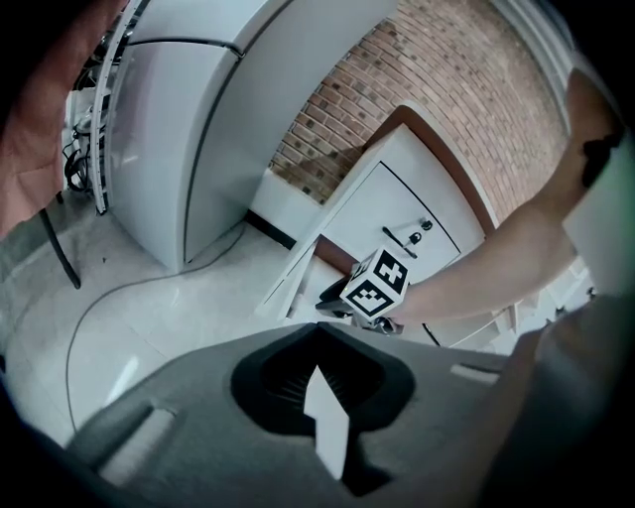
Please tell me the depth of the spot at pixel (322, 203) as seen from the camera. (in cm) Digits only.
84.2

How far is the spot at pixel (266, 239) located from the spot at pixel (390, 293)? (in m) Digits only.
0.853

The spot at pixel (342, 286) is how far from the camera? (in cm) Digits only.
30.6

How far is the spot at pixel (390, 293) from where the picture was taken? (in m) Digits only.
0.182

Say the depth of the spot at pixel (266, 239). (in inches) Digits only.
36.0

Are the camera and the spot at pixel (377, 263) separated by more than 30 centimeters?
nope

